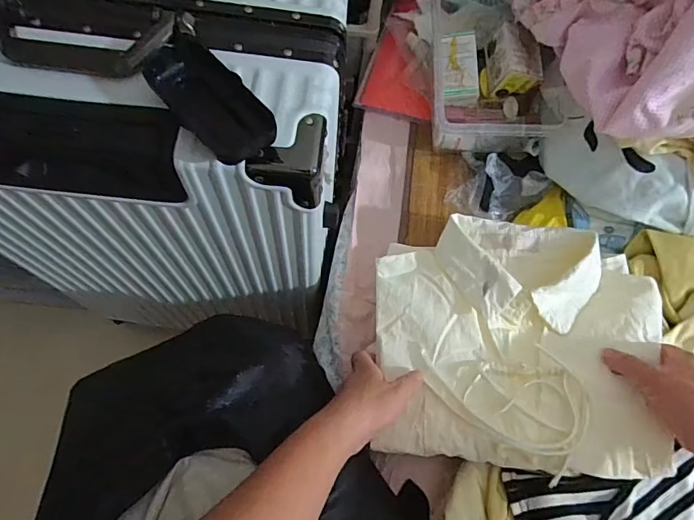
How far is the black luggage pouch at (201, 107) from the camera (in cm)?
35.8
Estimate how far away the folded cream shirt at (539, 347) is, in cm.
49.5
